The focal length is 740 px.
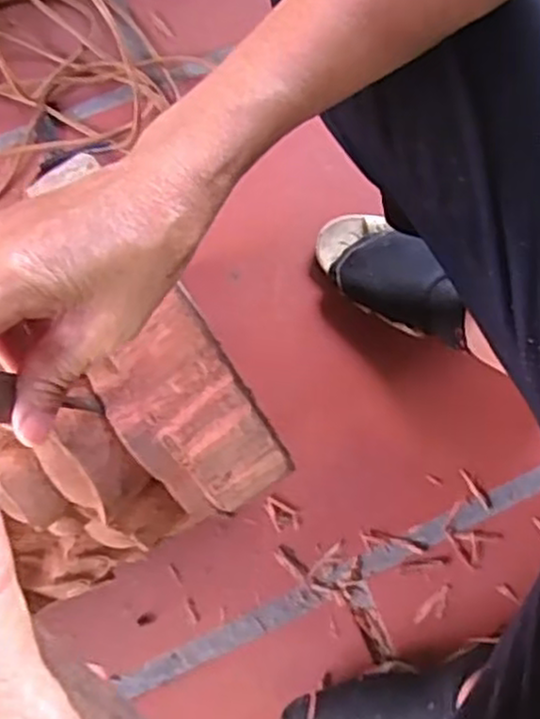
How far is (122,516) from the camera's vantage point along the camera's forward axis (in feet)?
1.451

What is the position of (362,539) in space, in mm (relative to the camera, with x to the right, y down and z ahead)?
(83, 151, 665)

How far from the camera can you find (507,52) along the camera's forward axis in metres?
0.348

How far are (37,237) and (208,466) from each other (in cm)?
16.7

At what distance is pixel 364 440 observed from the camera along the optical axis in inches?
26.98

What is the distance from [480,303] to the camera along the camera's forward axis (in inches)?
18.19

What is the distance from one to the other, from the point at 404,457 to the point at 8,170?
478mm

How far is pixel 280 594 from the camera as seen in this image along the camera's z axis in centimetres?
66.6

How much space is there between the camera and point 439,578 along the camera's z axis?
654 millimetres

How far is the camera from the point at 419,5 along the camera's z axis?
30.6 centimetres

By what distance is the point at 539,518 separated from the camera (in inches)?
25.84

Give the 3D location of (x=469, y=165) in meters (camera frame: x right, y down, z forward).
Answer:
(0.110, -0.107, 0.387)

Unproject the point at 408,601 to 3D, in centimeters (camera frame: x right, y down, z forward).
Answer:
(12.0, 20.0, 65.4)

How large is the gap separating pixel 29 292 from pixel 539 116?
275 mm

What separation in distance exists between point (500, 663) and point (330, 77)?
334 millimetres

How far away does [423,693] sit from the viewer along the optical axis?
58.9cm

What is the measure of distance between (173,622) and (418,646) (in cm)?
20.6

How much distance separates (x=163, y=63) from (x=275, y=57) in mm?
485
